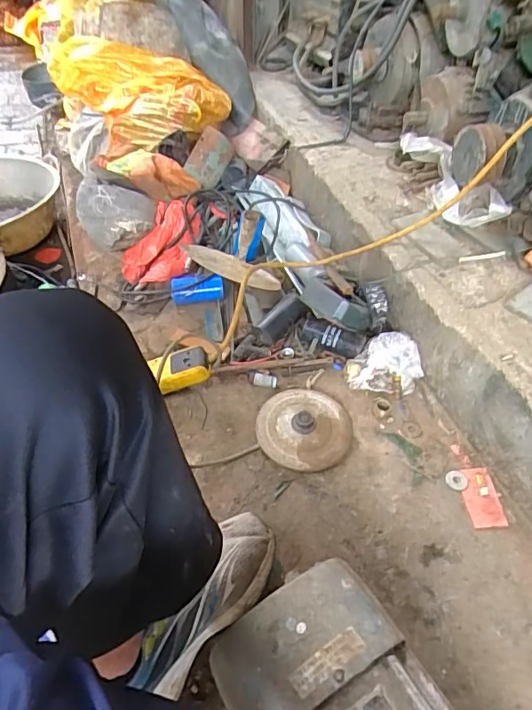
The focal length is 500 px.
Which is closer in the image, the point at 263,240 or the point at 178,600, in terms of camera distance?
the point at 178,600

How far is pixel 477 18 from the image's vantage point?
0.864 m

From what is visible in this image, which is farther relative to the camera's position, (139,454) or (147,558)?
(147,558)

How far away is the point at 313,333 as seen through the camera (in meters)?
0.895

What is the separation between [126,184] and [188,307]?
0.347 metres

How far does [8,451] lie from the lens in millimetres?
240

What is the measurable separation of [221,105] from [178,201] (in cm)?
33.2

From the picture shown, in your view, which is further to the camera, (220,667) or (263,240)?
(263,240)

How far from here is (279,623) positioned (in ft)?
1.453

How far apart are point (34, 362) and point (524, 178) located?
82.7 cm

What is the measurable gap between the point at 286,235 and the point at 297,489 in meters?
0.575

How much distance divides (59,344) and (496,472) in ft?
2.233

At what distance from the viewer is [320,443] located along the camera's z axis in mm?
761

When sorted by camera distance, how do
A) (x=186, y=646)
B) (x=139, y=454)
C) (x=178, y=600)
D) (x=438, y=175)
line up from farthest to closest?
(x=438, y=175) → (x=186, y=646) → (x=178, y=600) → (x=139, y=454)

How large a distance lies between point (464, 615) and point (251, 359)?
19.47 inches

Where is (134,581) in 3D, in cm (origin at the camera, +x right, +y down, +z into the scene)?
(-11.3, 19.5, 43.2)

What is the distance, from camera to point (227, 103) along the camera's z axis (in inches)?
49.91

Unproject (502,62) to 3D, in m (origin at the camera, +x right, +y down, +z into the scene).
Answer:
(0.415, -0.513, 0.879)

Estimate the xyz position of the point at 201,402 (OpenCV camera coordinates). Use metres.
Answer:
(-0.108, 0.080, 0.837)

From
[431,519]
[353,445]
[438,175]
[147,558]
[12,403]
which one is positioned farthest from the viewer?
[438,175]

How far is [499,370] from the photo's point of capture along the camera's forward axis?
0.683 metres

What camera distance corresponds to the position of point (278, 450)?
2.498 feet

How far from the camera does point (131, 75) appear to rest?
133.9 centimetres
